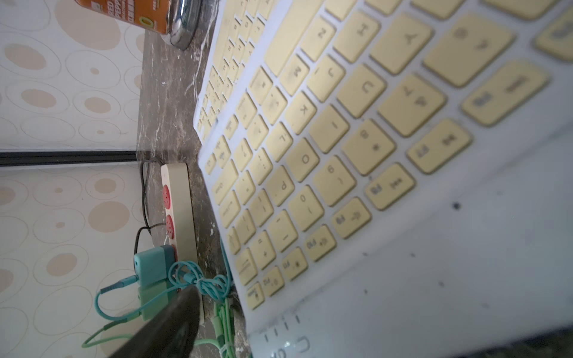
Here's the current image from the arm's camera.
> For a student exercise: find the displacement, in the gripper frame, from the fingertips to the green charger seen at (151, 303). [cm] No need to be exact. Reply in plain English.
The fingertips will meet the green charger seen at (151, 303) after a gripper-frame move of 19 centimetres to the left, 18 centimetres down and 11 centimetres forward.
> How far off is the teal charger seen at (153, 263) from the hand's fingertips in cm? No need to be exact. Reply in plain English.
From the fingertips, the distance to the teal charger seen at (153, 263) comes to 27 centimetres.
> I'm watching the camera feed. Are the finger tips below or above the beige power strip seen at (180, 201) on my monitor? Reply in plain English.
The finger tips appear below the beige power strip seen at (180, 201) in the frame.
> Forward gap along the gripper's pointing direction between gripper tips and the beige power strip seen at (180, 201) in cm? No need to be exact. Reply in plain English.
Along where the gripper points, the separation between its tips and the beige power strip seen at (180, 201) is 20 centimetres.
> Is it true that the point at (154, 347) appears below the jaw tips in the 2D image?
Yes.
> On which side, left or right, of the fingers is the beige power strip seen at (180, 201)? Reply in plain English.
In this image, the beige power strip seen at (180, 201) sits on the gripper's left.
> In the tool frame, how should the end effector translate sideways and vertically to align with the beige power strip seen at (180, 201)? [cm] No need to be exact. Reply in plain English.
In the tool frame, pointing the fingers straight at the beige power strip seen at (180, 201) calls for a shift of 17 centimetres to the left and 8 centimetres down.
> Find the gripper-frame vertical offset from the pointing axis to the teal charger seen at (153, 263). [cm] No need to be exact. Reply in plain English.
In the tool frame, the vertical correction needed to align with the teal charger seen at (153, 263) is 14 centimetres down.
